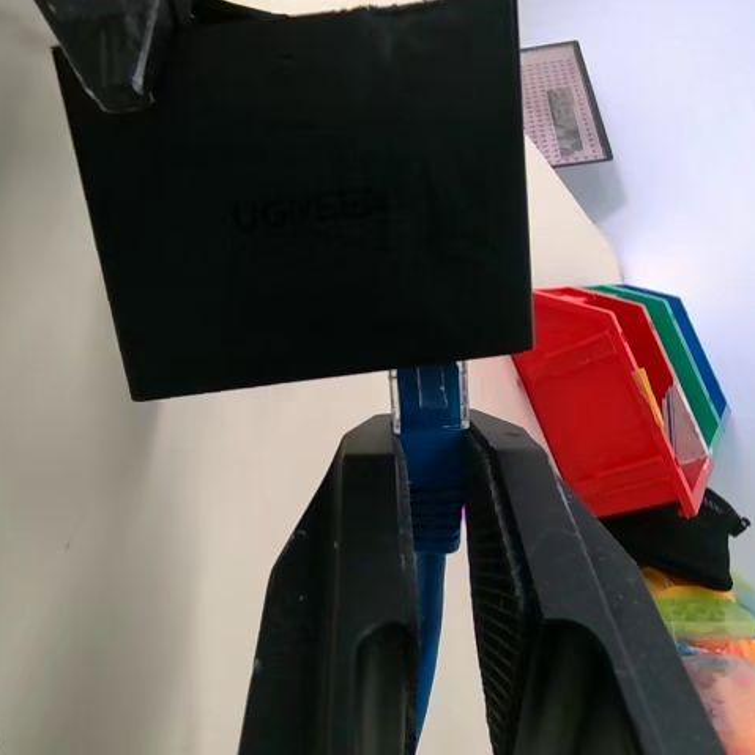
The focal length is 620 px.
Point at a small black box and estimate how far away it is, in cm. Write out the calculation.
Location: (311, 210)
Edges: (91, 222), (524, 167)
Apparent size = √((524 − 91)² + (222 − 167)²) = 436 px
Physical size ≈ 5.7 cm
Depth = focal length × physical size ÷ apparent size = 620 × 5.7 ÷ 436 = 8.1 cm
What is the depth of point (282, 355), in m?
0.088
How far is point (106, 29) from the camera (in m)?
0.069
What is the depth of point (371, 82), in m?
0.079
